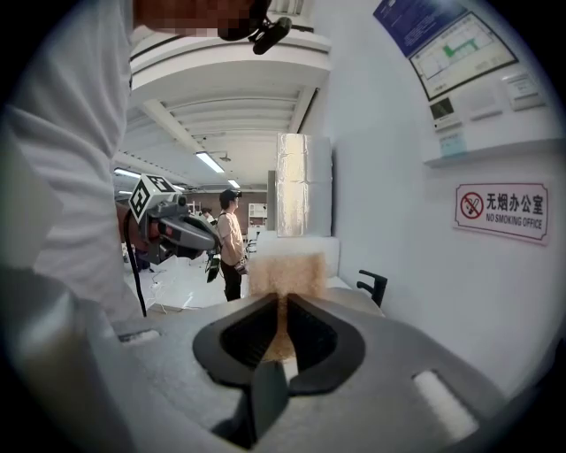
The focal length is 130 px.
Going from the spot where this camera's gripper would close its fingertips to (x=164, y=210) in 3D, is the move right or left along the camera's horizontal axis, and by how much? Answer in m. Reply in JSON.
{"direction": "left", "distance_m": 0.205}

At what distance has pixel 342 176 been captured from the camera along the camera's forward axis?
0.771 metres

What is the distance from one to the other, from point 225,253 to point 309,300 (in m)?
1.655

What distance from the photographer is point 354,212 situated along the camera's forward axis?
67.7 cm

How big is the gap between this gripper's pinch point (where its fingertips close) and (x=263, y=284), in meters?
0.013

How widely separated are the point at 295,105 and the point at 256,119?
692 mm

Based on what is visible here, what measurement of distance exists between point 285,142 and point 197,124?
6.844 feet

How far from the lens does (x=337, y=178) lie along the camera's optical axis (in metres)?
0.833

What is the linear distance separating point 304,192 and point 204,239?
2.368 ft

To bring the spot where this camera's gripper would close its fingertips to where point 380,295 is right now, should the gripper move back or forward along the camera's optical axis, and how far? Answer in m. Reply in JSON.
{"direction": "forward", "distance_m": 0.267}

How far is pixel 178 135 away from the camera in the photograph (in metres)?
1.667

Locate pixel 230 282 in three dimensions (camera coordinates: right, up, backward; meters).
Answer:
(-0.719, -0.747, -1.633)

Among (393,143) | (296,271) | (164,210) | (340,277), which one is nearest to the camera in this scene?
(296,271)

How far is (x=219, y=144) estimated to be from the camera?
98.13 inches

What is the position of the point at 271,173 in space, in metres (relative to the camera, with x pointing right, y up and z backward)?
(-0.129, 0.515, -1.247)

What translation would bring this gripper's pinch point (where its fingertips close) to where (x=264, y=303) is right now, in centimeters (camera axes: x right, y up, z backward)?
(-0.8, -0.5, 1.5)

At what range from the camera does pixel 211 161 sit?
2.579 metres

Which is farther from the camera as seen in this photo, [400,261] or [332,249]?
[332,249]

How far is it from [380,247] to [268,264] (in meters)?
0.566

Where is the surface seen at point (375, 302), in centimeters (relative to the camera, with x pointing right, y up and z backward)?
(32.3, -26.8, -38.3)

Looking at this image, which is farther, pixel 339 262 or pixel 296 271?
pixel 339 262

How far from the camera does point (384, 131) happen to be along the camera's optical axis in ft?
1.344

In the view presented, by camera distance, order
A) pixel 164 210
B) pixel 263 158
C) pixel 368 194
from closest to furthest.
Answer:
pixel 164 210 < pixel 368 194 < pixel 263 158

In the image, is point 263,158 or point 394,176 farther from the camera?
point 263,158

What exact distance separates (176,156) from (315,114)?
343.4 centimetres

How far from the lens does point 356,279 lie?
62.8cm

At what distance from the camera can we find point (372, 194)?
0.535 m
